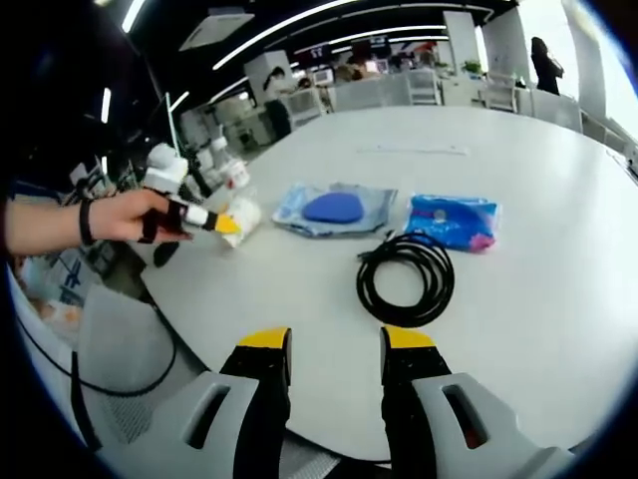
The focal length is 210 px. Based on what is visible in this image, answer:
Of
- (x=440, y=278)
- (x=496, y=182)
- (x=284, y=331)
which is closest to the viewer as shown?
(x=284, y=331)

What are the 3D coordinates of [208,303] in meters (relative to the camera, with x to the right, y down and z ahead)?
(-0.188, 0.109, 0.280)

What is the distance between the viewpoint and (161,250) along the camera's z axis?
42.0cm

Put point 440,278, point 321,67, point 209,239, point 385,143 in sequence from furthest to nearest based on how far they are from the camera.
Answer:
point 321,67, point 385,143, point 209,239, point 440,278

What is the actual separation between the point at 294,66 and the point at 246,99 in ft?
4.650

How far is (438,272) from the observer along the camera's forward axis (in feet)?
0.715

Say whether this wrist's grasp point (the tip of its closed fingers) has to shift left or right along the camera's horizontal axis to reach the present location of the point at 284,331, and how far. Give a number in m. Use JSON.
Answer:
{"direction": "left", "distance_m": 0.032}

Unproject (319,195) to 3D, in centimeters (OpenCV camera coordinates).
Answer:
(-1.7, -7.4, 39.5)

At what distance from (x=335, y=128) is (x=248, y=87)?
13.657 feet

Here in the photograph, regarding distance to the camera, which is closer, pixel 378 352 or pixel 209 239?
pixel 378 352

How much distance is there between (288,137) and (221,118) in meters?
4.226

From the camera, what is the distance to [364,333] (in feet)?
0.643

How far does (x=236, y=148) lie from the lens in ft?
13.007

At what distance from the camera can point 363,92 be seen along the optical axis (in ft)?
3.157

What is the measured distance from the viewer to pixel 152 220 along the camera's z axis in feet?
0.767

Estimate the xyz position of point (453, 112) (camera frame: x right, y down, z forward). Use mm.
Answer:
(528, -518, 671)

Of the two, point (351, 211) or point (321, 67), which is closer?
point (351, 211)

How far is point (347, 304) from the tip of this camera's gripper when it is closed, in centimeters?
10.2

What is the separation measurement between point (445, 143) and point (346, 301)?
0.482m

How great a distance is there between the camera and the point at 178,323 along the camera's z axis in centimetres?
26.2

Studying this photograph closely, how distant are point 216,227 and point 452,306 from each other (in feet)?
1.079

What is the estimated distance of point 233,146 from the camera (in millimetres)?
3931

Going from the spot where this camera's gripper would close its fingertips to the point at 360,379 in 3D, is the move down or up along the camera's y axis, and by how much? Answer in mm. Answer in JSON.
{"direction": "down", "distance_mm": 80}

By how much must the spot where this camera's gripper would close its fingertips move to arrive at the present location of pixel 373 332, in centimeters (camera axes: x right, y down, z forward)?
(3.4, 4.4, 6.6)

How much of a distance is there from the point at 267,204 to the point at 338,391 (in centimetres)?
39.3

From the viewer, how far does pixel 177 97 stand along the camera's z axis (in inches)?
123.45

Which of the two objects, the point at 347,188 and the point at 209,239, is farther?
the point at 209,239
